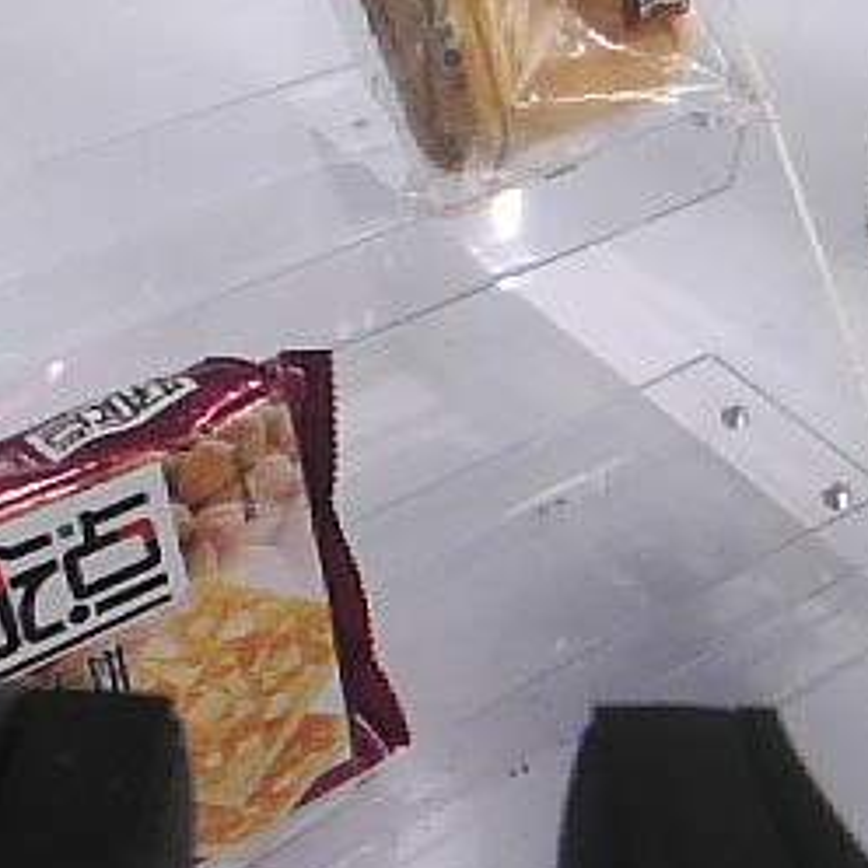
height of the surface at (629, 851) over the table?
0.295 metres
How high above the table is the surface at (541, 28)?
0.166 metres
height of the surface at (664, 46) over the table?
0.157 metres
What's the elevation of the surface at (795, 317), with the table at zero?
0.000 metres
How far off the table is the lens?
0.378 metres
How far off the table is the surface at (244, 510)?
0.103 metres
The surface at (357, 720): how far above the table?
0.031 metres
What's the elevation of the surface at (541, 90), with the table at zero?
0.154 metres
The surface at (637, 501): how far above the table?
0.000 metres
